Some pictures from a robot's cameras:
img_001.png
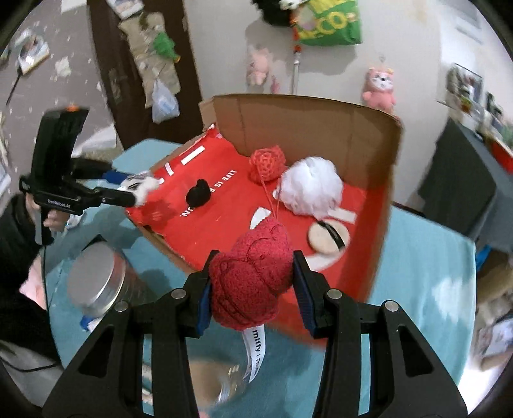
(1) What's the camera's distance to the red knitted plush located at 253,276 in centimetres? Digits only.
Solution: 8.9
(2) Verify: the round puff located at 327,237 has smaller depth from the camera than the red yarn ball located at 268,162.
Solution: yes
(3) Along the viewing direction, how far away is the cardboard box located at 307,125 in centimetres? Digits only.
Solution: 29.2
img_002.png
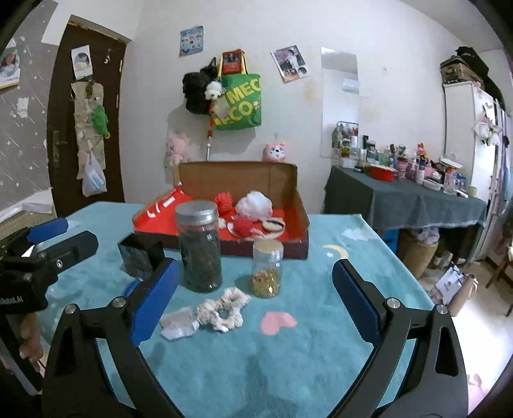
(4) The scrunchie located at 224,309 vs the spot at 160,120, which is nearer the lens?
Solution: scrunchie located at 224,309
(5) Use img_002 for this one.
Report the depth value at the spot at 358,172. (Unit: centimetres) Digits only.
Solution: 112.4
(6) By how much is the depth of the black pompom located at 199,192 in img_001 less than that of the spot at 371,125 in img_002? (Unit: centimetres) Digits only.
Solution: 92.7
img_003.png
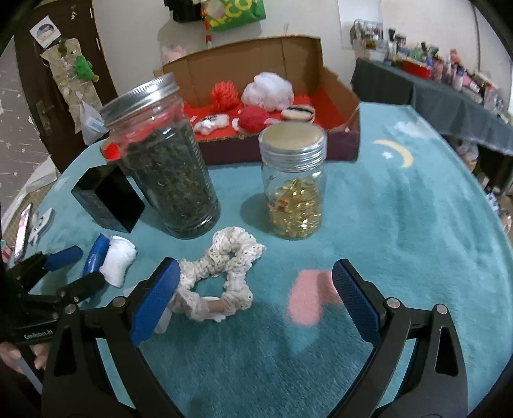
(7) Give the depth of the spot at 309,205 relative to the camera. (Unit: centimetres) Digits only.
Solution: 12.8
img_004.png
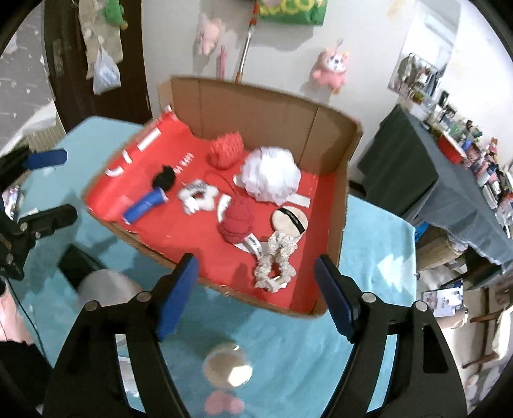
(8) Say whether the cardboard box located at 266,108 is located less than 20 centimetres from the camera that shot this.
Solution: no
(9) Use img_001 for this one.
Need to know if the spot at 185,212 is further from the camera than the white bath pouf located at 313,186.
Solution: yes
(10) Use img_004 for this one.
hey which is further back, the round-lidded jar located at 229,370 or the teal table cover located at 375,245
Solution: teal table cover
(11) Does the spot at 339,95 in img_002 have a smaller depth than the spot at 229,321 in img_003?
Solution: no
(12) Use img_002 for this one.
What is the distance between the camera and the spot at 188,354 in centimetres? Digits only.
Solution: 16.3
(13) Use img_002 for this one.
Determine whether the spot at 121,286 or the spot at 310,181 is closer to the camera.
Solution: spot at 121,286
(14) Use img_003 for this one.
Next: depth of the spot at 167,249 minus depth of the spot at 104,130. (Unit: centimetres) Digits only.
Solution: -84.1
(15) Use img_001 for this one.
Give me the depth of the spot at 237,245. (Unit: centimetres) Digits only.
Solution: 10.2
